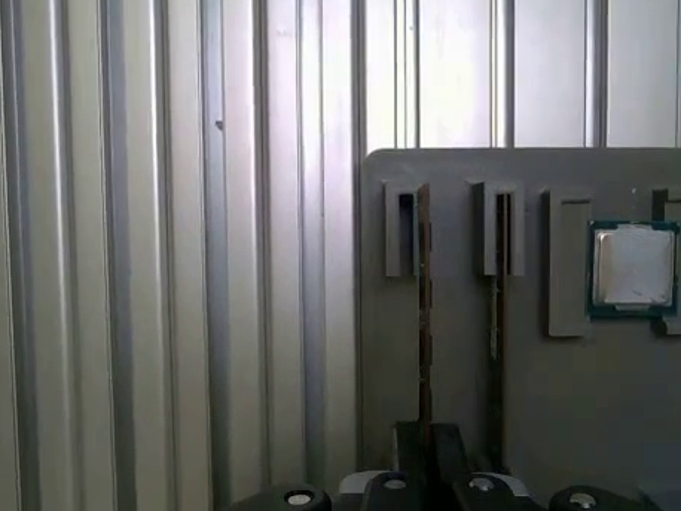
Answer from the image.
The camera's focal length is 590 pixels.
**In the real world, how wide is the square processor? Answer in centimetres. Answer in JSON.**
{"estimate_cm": 3.4}

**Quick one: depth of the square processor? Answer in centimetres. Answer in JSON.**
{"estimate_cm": 22.6}

